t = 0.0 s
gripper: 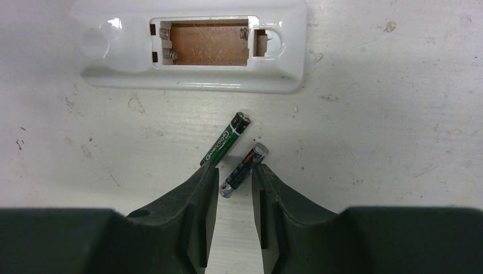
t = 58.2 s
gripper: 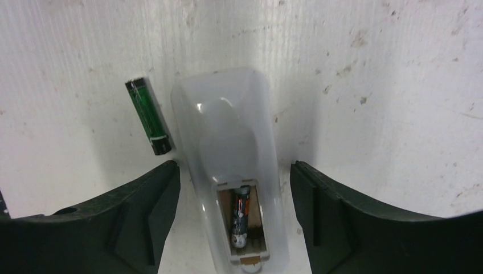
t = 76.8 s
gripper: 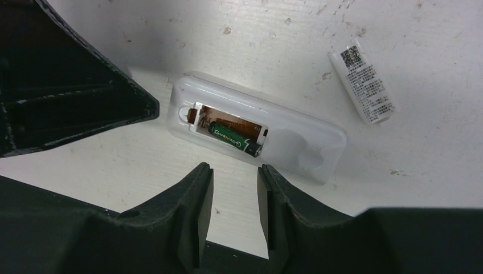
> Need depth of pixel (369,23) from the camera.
The camera is 158 mm from pixel (369,23).
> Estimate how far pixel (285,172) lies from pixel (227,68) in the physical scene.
Looks like 90 mm.
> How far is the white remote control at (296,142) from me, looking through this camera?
Depth: 172 mm.
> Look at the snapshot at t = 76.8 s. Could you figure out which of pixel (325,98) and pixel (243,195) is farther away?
Pixel (243,195).
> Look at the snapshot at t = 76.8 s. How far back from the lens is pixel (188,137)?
About 191 mm from the camera.
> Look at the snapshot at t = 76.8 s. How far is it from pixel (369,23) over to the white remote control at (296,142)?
Approximately 90 mm.
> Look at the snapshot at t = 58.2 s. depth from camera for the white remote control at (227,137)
About 127 mm from the camera.
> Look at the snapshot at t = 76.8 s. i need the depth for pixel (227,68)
That's 187 mm.
